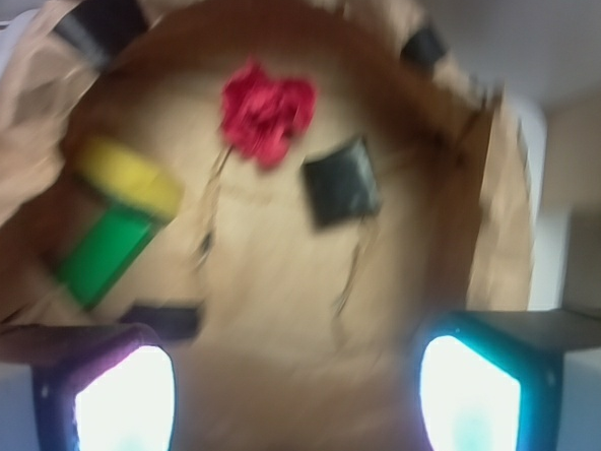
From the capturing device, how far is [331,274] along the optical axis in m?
0.238

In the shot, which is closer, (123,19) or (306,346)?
(123,19)

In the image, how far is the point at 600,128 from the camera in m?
0.203

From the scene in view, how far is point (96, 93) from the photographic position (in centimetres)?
21.5

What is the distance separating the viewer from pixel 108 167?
0.596 feet

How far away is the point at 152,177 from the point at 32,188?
0.079 metres

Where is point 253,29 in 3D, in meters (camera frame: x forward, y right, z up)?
(0.202, -0.029, 0.121)

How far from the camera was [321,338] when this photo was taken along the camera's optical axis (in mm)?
234

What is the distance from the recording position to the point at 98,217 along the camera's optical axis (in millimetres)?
195

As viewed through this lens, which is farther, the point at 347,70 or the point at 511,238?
the point at 347,70

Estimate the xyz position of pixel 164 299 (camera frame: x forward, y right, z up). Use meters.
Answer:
(0.217, -0.090, -0.049)

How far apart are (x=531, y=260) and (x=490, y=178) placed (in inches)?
1.76

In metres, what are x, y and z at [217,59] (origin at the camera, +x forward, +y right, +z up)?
(0.219, -0.055, 0.112)

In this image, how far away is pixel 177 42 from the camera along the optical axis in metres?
0.206

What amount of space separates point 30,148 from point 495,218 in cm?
18.8

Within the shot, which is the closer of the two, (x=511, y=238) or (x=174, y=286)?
(x=511, y=238)

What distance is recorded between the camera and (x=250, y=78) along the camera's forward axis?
0.634ft

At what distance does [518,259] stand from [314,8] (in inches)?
6.27

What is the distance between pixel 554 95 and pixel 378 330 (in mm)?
212

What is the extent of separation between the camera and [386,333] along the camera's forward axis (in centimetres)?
24.0

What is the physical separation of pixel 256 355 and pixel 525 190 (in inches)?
7.22
